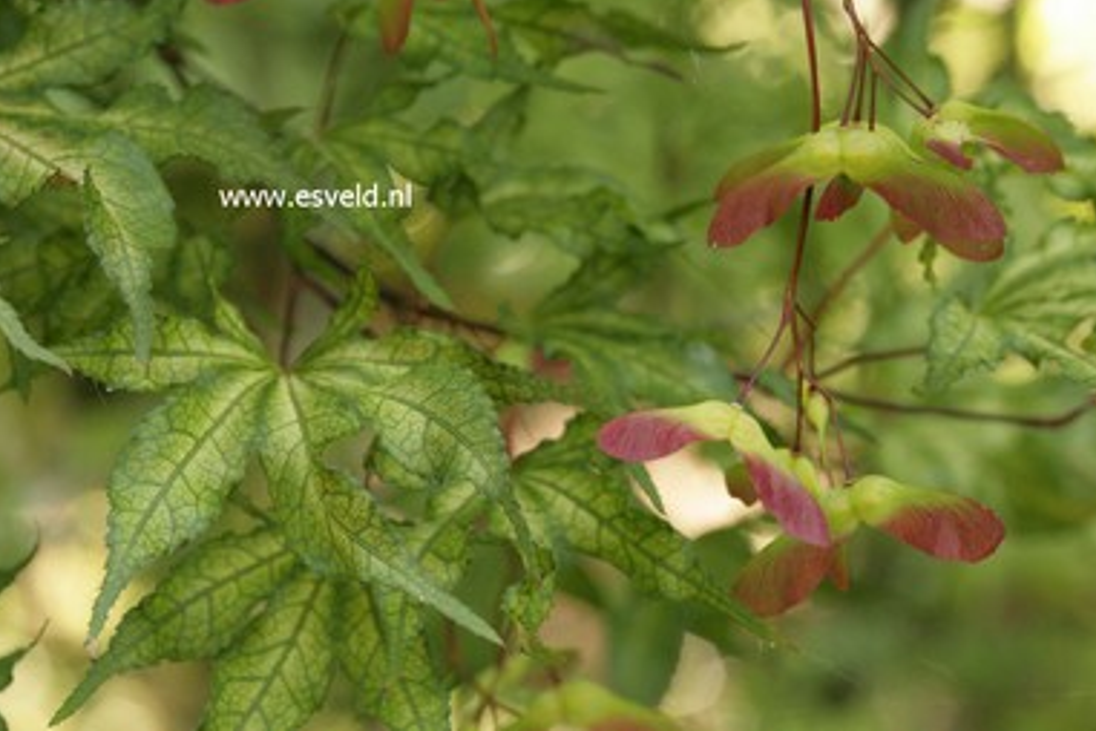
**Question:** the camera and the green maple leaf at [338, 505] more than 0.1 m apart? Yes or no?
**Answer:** yes

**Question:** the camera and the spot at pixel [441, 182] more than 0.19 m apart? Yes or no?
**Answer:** yes

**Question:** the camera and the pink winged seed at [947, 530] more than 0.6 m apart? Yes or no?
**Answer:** no

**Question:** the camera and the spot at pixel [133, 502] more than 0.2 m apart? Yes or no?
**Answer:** yes

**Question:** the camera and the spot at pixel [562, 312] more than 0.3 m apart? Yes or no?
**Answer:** yes

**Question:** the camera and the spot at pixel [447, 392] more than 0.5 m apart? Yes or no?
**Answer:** no

